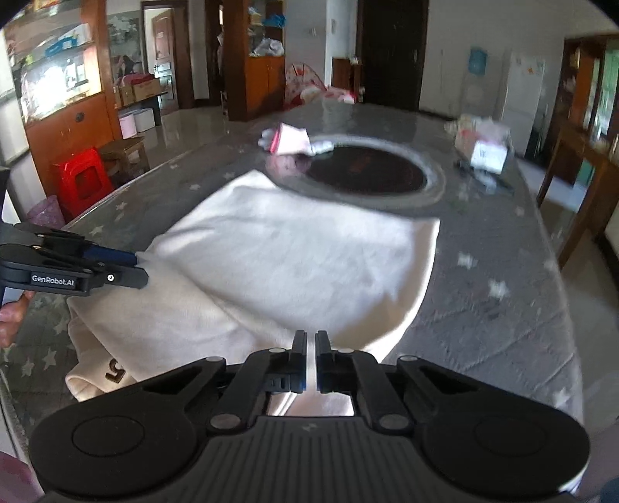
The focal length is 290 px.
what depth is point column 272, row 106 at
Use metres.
roughly 3.360 m
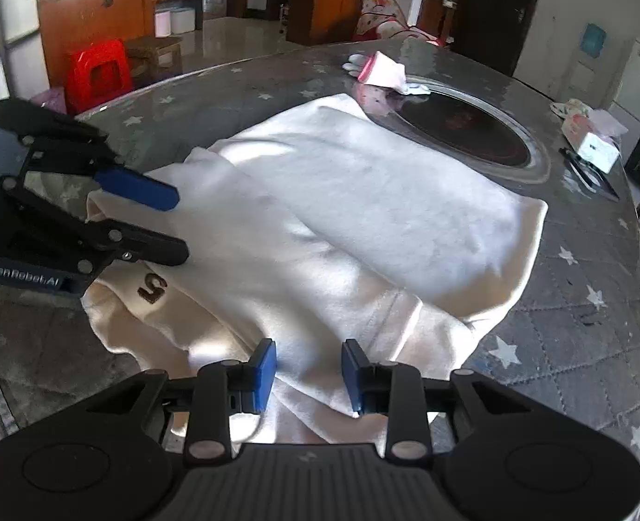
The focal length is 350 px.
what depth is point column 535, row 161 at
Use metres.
roughly 0.414 m
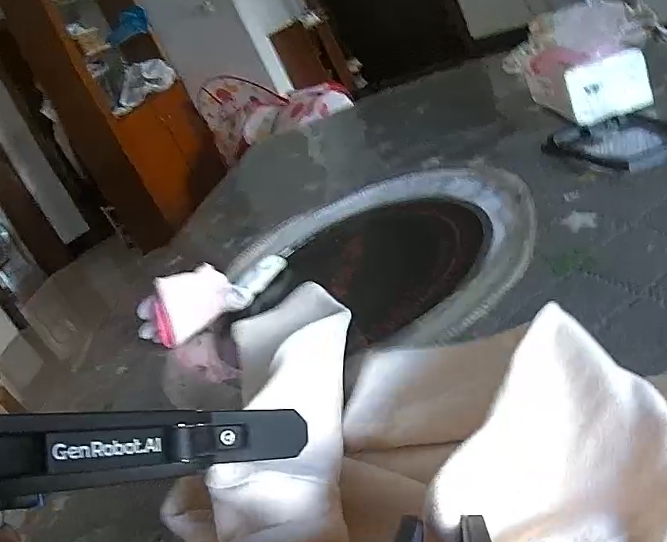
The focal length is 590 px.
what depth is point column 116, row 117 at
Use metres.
roughly 3.238 m
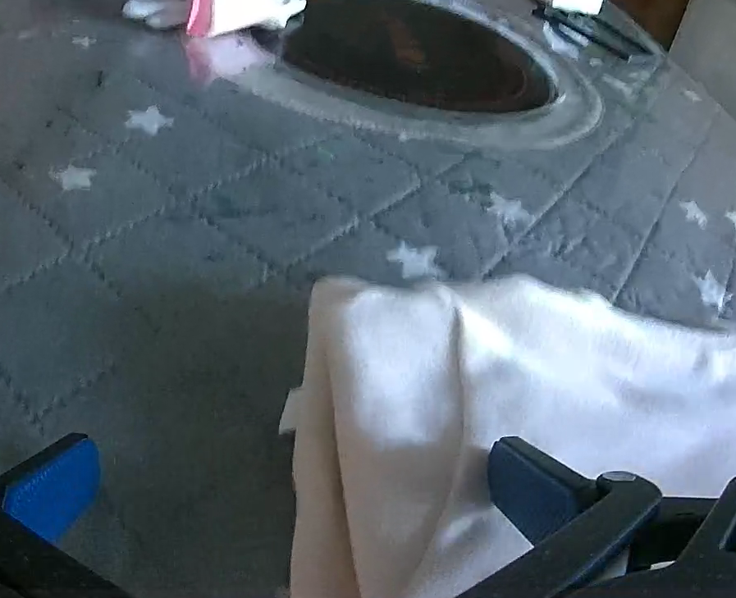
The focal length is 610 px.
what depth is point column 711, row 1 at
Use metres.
roughly 2.090 m
